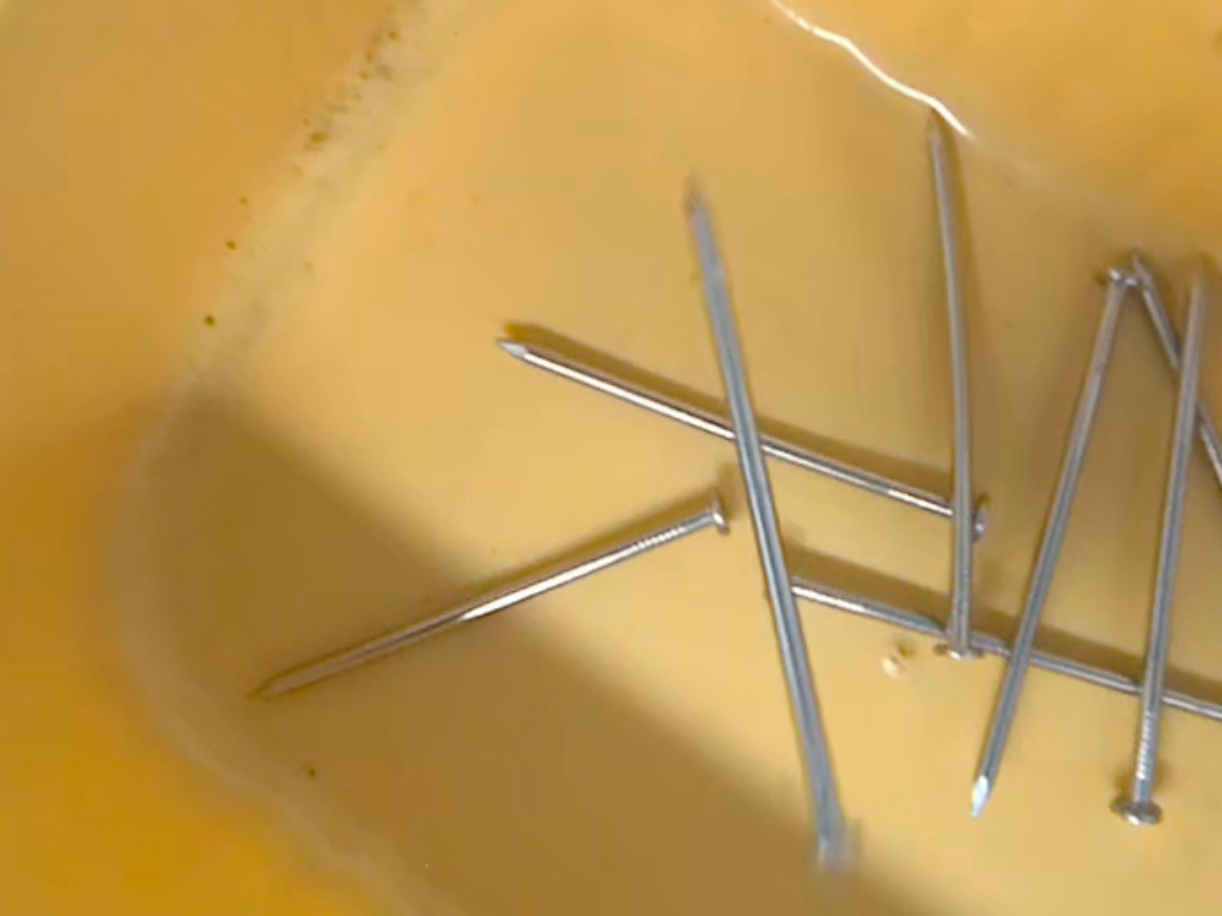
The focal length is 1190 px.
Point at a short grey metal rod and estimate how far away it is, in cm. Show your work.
Location: (584, 559)
Opposite edges: (272, 696), (725, 509)
Size in the image = √((725 − 272)² + (696 − 509)²) = 490 px
True size ≈ 7.0 cm
Depth = focal length × true size / size in the image = 1190 × 7.0 / 490 = 17.0 cm
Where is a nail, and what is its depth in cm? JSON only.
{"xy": [715, 280], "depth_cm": 17.9}
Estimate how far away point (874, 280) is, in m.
0.179
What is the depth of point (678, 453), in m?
0.178
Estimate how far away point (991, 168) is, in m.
0.179
